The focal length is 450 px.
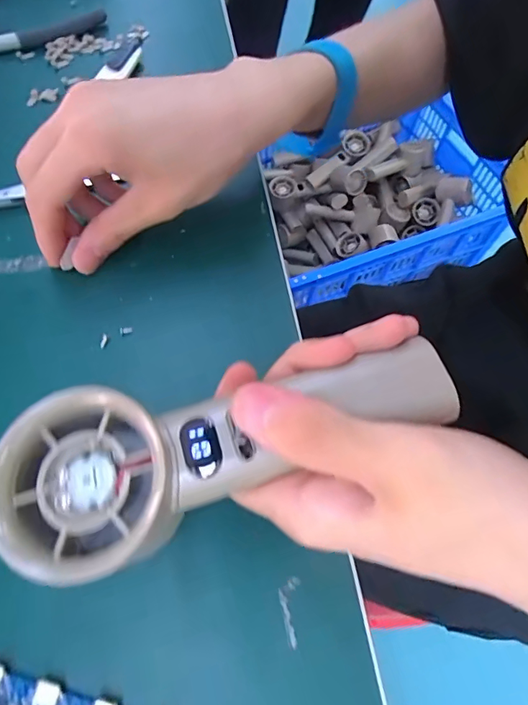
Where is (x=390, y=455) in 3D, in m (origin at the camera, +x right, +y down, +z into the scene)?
(0.038, 0.031, 0.144)

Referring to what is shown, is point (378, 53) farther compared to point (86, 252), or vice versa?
point (378, 53)

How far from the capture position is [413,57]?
0.29m

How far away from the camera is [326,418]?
0.15 m

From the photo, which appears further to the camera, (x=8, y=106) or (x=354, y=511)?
(x=8, y=106)

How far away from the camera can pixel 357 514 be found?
15.1 centimetres

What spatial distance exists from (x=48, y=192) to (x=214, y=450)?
0.460 ft

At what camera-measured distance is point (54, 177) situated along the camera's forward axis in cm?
19.5

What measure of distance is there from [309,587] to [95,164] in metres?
0.20

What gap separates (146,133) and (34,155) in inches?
2.12

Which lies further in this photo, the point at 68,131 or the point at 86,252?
the point at 86,252

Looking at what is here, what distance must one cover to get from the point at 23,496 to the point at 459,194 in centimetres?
96.1

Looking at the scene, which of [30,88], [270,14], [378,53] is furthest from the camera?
[270,14]

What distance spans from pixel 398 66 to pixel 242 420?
264 mm

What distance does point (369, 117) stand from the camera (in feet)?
1.00

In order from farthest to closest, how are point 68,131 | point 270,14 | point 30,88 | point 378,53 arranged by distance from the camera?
point 270,14, point 30,88, point 378,53, point 68,131

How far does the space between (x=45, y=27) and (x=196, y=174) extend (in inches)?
8.82

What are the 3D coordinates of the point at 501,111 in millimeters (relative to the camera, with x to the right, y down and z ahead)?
(142, -145, 268)

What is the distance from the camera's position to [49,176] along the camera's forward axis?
0.641ft

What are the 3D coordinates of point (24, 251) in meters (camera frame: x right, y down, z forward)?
(-0.136, -0.058, 0.245)

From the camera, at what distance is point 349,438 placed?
14.8 centimetres

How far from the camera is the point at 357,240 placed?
90.8 centimetres

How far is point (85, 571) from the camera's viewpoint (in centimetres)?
13.9
